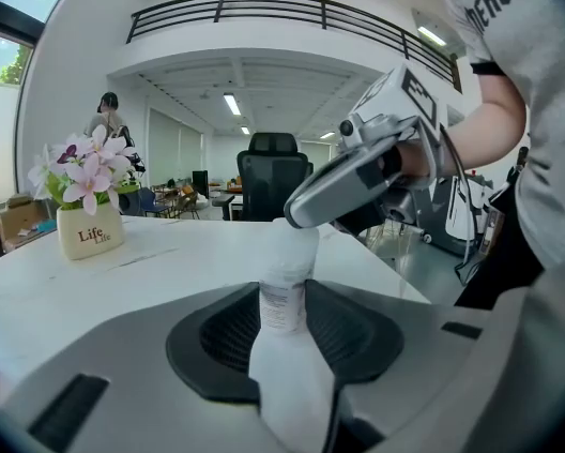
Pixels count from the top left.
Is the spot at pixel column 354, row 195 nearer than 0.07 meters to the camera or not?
no

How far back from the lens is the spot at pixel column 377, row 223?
around 0.18 meters

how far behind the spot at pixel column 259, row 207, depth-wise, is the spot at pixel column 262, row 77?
around 0.96 meters

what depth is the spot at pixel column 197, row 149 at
around 4.46 meters

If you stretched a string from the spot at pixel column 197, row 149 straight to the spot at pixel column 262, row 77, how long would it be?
around 3.41 meters

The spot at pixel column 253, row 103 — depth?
around 3.11 meters

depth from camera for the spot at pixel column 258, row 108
around 3.40 meters

